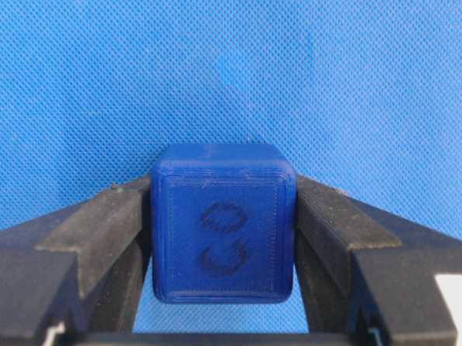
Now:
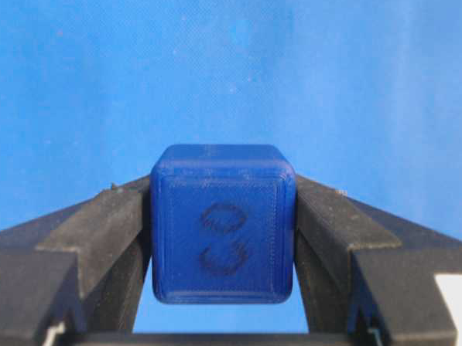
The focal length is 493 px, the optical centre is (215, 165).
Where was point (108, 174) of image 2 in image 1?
hidden
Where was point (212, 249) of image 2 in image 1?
moved
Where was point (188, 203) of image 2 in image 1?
moved
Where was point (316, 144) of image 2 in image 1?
hidden
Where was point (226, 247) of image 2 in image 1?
moved
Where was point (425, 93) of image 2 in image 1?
out of view
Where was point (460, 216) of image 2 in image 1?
out of view
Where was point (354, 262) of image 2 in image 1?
on the gripper
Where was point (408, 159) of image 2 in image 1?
out of view
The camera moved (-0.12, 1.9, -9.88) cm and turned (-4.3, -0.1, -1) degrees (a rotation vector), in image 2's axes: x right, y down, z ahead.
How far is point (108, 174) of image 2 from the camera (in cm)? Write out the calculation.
Same point in image 1: hidden, so can't triangulate
Depth: about 26.3 cm
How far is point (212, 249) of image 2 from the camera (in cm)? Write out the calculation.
Same point in image 1: it moved, so can't triangulate
Depth: about 12.7 cm
